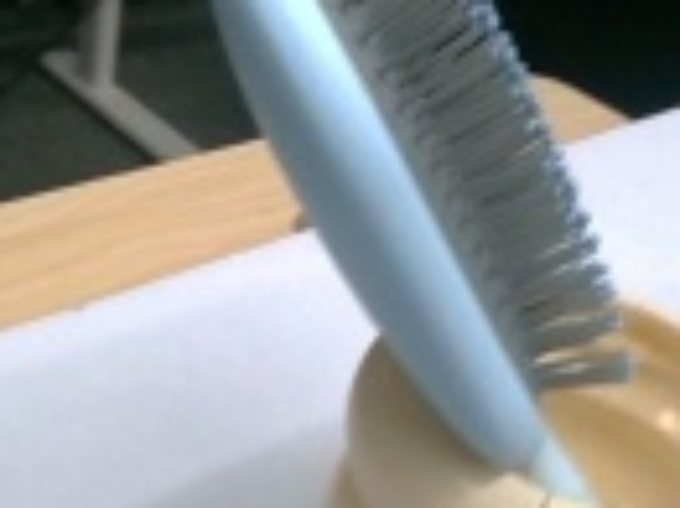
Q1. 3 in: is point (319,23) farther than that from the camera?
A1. yes

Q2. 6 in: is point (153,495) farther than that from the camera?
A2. yes

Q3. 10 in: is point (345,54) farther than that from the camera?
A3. no

